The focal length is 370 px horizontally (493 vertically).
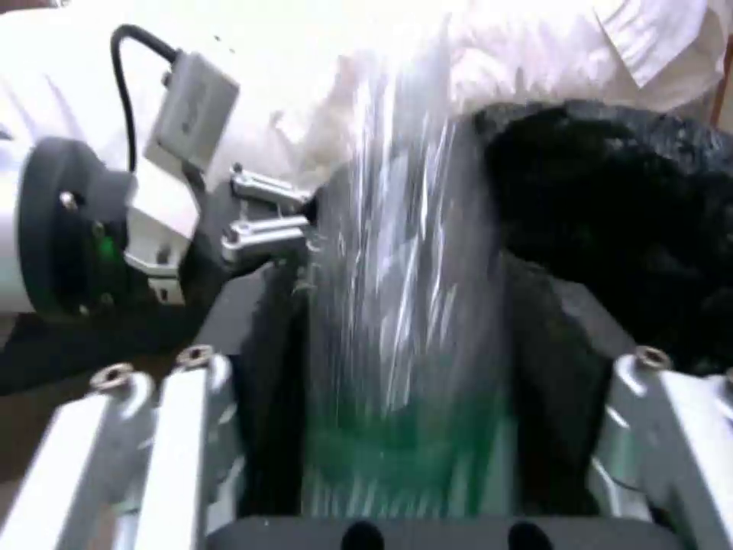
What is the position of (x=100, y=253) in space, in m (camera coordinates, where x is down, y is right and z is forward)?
(-0.008, -0.130, 0.180)

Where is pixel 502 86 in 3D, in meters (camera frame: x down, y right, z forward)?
(-0.240, 0.230, 0.624)

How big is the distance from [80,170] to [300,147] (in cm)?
34.3

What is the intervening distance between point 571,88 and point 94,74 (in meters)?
0.724

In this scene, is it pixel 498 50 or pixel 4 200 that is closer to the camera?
pixel 4 200

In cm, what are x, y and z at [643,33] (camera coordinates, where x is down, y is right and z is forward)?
(-30.5, 46.3, 61.7)

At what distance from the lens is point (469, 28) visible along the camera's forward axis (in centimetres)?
59.2

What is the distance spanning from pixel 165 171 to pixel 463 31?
21.33 inches

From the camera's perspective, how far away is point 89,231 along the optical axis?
0.177 metres

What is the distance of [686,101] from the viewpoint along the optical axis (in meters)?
0.718

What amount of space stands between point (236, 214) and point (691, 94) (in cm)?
89.3

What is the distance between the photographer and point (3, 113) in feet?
1.368

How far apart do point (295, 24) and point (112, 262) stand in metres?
0.385

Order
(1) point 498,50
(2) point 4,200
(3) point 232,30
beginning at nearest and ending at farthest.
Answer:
(2) point 4,200 < (3) point 232,30 < (1) point 498,50

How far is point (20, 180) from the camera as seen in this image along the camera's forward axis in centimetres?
16.9

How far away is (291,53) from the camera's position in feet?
1.586

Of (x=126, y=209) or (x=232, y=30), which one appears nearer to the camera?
(x=126, y=209)

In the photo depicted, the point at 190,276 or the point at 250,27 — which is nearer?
the point at 190,276

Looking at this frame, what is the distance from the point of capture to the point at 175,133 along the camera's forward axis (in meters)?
0.176

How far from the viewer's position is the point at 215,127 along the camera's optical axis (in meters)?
0.184

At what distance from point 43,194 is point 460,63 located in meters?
0.568

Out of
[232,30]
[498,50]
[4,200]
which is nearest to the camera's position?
[4,200]

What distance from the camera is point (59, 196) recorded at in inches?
6.77
